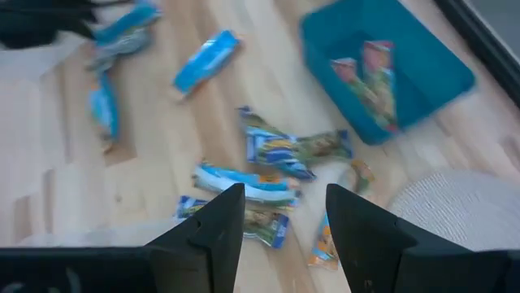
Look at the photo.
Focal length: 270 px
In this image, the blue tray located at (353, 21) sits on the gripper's right.
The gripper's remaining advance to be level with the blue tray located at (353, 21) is 31.8 centimeters.
